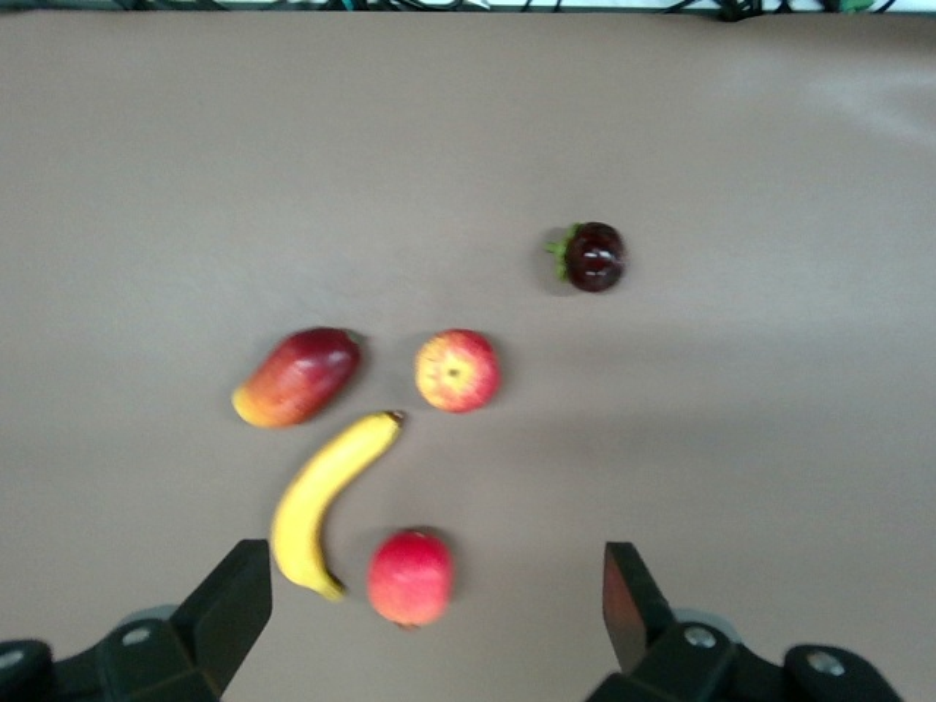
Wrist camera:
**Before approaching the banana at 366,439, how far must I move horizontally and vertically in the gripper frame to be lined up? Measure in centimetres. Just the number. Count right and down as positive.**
-8.6, 4.2

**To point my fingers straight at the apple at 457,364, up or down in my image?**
up

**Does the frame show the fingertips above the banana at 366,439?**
No

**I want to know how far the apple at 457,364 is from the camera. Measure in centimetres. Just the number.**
47.6

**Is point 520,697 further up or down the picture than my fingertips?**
Down

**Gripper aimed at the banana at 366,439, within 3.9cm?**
No

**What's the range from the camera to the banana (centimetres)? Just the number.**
51.0

